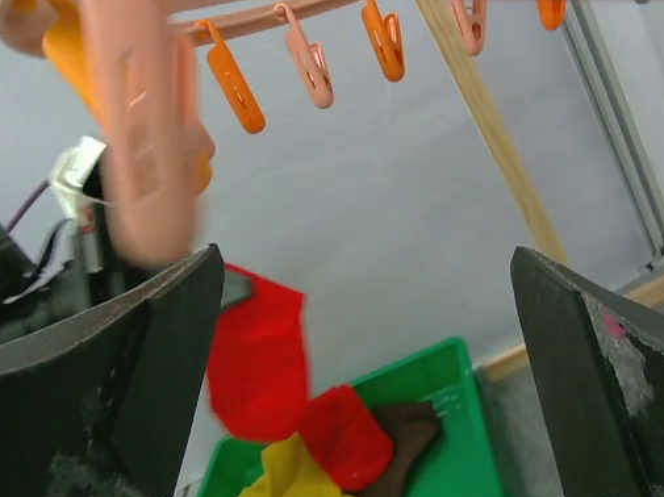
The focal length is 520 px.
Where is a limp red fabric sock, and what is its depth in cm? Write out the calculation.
Location: (341, 431)
Edges: (314, 398), (375, 480)
Span in the image = √((375 - 314)² + (480 - 398)²) = 102 px
True span ≈ 11.3 cm
Distance = focal length · true span / span in the image = 520 · 11.3 / 102 = 57.6 cm
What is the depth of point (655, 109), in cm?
59.1
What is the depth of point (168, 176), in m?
0.137
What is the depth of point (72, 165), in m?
0.363
